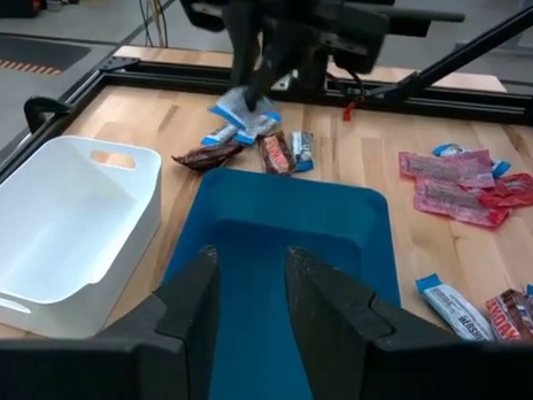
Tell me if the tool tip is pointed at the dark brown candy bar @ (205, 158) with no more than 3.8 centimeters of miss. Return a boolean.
false
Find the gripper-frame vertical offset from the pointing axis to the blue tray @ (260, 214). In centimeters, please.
You'd move 10.7 centimeters down.
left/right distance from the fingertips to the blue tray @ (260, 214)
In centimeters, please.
Roughly 3.5 centimeters right.
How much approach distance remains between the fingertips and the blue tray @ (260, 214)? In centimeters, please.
About 29.2 centimeters.
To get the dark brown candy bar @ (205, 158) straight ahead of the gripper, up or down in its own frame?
Shift down.
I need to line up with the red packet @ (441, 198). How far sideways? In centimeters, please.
Around 26.2 centimeters right.
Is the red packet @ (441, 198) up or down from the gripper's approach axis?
Move down.
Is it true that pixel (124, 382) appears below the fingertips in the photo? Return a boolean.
True.
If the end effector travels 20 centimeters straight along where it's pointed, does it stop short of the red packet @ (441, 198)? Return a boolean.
true
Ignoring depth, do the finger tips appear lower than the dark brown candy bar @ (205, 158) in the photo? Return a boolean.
True.
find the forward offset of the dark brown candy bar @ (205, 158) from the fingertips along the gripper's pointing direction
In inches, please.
Estimated 14.9 inches.
